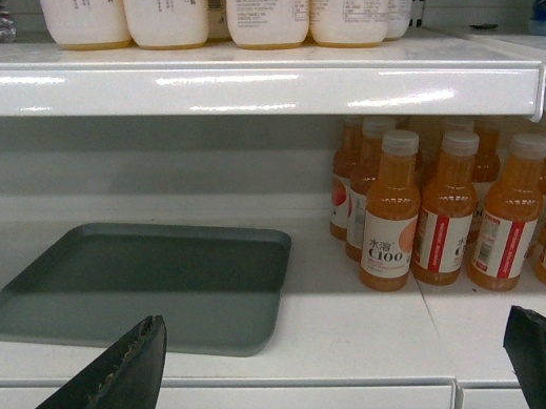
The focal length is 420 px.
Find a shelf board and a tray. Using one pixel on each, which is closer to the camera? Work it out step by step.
Shelf board: pixel (428, 72), depth ≈ 27.8 cm
Tray: pixel (38, 310), depth ≈ 49.9 cm
Depths: 27.8 < 49.9
Answer: shelf board
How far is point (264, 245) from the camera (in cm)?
62.6
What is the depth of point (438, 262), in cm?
52.8
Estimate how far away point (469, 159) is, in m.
0.477
